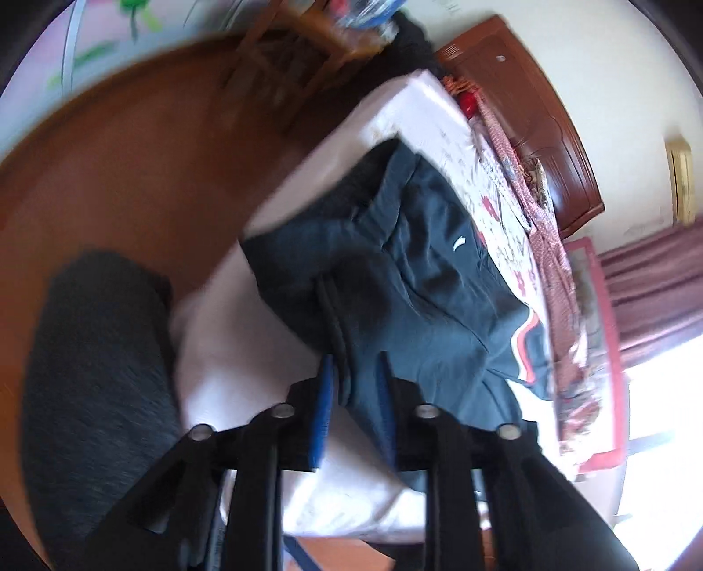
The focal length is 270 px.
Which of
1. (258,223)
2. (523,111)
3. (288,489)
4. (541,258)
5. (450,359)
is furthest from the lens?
(523,111)

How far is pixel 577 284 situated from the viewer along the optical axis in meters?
1.509

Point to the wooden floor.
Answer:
[132, 167]

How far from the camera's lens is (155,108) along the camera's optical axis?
1.913ft

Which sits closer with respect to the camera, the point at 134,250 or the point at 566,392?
the point at 134,250

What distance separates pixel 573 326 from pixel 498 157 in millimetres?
845

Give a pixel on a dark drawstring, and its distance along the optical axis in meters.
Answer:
[334,321], 0.166 meters

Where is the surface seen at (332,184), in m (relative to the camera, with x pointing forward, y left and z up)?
(0.258, 0.019, 0.113)

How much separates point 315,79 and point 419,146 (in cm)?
51.2

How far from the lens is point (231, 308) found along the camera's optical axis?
0.566 ft

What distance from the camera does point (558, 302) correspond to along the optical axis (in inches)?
35.44

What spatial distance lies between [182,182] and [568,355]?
1458 millimetres

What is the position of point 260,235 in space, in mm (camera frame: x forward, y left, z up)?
(175, 62, 41)

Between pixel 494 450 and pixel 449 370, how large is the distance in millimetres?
209

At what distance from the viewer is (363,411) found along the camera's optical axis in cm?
16.5

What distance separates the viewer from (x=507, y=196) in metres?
0.924

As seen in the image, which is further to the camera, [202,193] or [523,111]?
[523,111]

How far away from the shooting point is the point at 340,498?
179 mm

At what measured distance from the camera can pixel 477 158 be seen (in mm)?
808
